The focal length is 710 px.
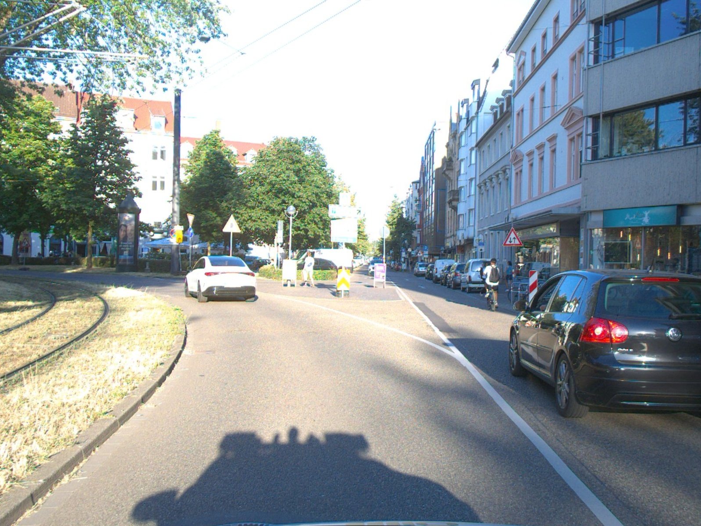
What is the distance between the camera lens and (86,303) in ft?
71.2

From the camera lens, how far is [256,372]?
32.0 ft

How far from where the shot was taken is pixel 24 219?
187 feet

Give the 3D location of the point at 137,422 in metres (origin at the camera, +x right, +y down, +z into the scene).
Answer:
(-2.03, 1.45, 6.80)

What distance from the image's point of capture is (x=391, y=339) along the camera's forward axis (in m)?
13.9

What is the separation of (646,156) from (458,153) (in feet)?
158

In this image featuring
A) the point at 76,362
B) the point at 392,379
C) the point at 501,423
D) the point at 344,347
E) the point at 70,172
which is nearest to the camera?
the point at 501,423

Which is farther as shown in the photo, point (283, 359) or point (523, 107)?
point (523, 107)

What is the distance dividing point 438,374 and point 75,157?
1897 inches

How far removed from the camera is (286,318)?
18.4 m

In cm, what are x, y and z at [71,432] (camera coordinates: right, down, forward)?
(-232, 135, 594)

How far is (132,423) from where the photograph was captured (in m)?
6.75

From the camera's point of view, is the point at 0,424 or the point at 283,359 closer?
the point at 0,424

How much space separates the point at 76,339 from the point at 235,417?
272 inches

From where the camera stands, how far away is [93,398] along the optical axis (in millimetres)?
7336

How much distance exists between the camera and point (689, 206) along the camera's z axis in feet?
85.1

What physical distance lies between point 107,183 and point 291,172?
48.2ft

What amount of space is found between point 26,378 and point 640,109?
26733 millimetres

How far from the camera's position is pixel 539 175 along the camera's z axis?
40772 millimetres

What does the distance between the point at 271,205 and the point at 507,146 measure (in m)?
17.6

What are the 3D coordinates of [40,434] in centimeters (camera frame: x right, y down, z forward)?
(-255, 134, 587)

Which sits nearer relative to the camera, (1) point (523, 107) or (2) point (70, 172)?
(1) point (523, 107)

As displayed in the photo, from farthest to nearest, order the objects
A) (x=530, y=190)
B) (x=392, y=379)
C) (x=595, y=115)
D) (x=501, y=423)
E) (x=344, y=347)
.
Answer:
1. (x=530, y=190)
2. (x=595, y=115)
3. (x=344, y=347)
4. (x=392, y=379)
5. (x=501, y=423)
